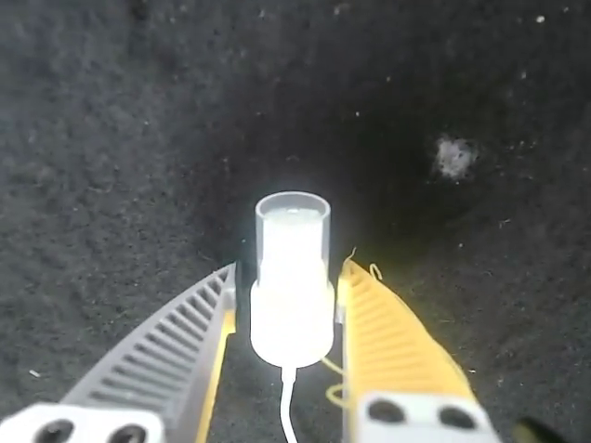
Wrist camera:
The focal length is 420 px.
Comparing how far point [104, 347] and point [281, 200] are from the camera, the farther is point [104, 347].
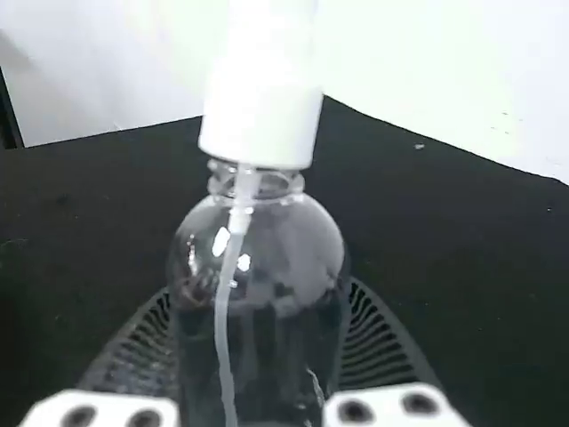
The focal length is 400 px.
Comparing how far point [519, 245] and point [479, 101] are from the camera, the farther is point [479, 101].
